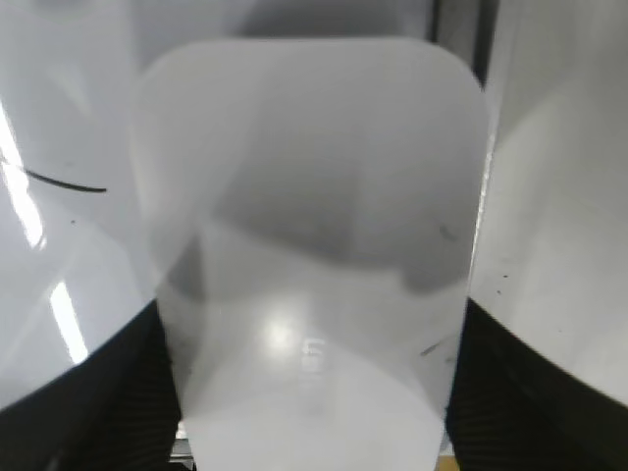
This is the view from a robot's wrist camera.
Input: Camera distance of the surface at (75, 386)?
Output: 7.7 cm or so.
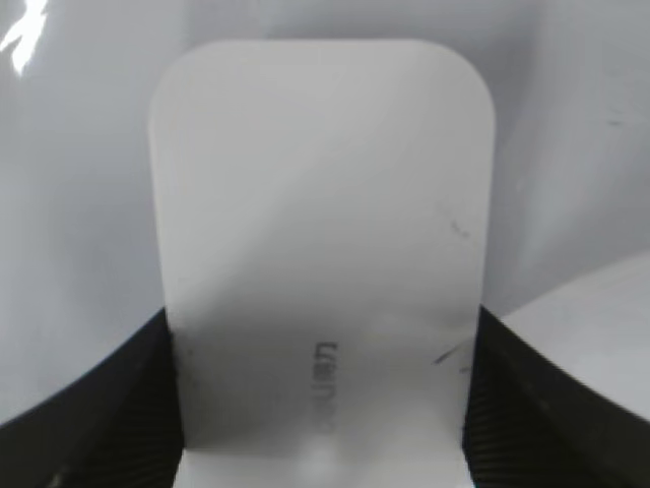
Input: Camera distance of the surface at (280, 154)?
Output: 8.8 cm or so.
